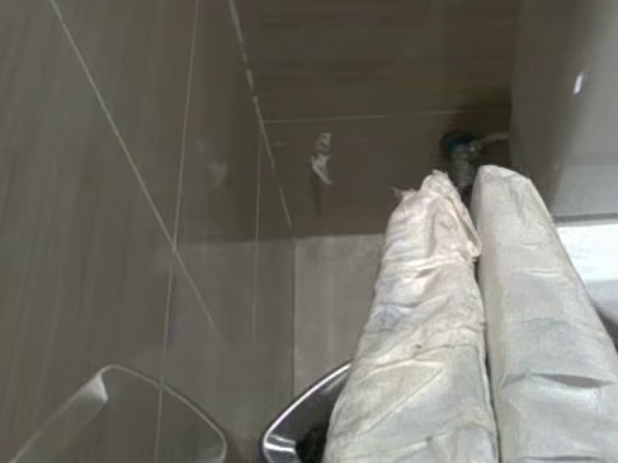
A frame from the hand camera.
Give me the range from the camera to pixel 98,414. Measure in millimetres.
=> Approximately 390 mm.
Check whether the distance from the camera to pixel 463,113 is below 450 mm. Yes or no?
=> No
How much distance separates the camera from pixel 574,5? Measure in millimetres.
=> Somewhere near 504 mm.
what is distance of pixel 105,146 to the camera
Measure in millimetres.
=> Close to 424 mm.
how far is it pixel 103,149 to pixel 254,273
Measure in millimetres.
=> About 488 mm apart.
